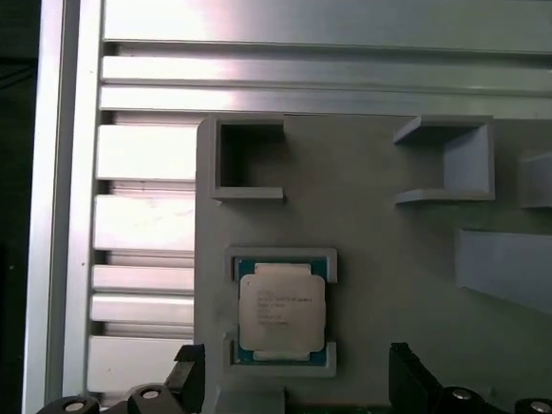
Looking at this photo, what's the depth of the cpu near (x=282, y=313)? No need to be exact. Say it as you would aloud.
Answer:
one hundred eighty-seven millimetres
Need depth of pixel (x=267, y=179) from the camera. No need to be exact. Say it as you would aloud.
Answer:
two hundred five millimetres
Could you estimate how far the grey holder near (x=331, y=263) is from the camera? No need to be exact. Say it as you would aloud.
Answer:
one hundred ninety-one millimetres
What is the distance between the camera and pixel (x=253, y=202)? No need to be exact. Say it as you would aloud.
Answer:
two hundred four millimetres
I want to know how far pixel (x=291, y=109) is from the camera. No need to be exact. Say it as you would aloud.
Answer:
two hundred twelve millimetres
What depth does the camera see pixel (x=449, y=178) at? No need to be exact. Say it as you would aloud.
Answer:
one hundred ninety-eight millimetres
How much distance separates the camera from pixel (x=55, y=21)? No need to be exact. Say it as you would aloud.
Answer:
two hundred thirteen millimetres
I'd like the distance from the camera to pixel (x=66, y=368). No need to be exact. Say it as you would aloud.
Answer:
two hundred nine millimetres
